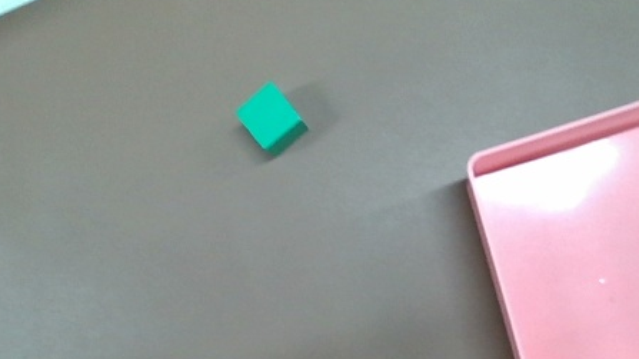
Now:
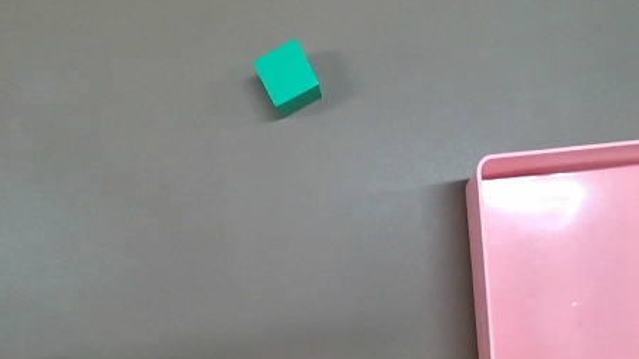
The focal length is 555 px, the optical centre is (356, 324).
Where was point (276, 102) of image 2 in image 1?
[264, 144]
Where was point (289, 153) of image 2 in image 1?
[288, 189]
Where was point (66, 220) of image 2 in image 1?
[97, 294]
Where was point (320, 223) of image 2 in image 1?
[331, 250]
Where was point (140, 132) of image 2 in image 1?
[148, 198]
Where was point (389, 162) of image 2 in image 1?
[386, 177]
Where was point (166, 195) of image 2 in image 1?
[182, 252]
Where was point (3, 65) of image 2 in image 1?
[18, 164]
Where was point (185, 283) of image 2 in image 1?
[214, 332]
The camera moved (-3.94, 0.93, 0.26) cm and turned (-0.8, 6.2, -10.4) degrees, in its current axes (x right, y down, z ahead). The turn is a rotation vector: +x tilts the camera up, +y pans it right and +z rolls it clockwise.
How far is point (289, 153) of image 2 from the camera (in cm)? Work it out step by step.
Match in image 1: (288, 189)
Lens distortion: small
Corrected for the turn = (288, 189) rotated by (0.8, -6.2, 10.4) degrees = (253, 163)
Disparity in x = 253 − 289 = -36 px
Pixels from centre = 253 − 356 = -103 px
Depth = (focal length × move right − pixels from centre × move ahead) / disparity = (555 × (-3.94) − (-103) × 0.26) / (-36) = (-2186.7 − (-26.78)) / (-36) = -2159.92 / (-36) = 60.0 cm
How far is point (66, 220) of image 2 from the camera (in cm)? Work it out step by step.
Match in image 1: (97, 294)
Lens distortion: small
Corrected for the turn = (97, 294) rotated by (0.8, -6.2, 10.4) degrees = (31, 230)
Disparity in x = 31 − 66 = -35 px
Pixels from centre = 31 − 356 = -325 px
Depth = (focal length × move right − pixels from centre × move ahead) / disparity = (555 × (-3.94) − (-325) × 0.26) / (-35) = (-2186.7 − (-84.5)) / (-35) = -2102.2 / (-35) = 60.1 cm
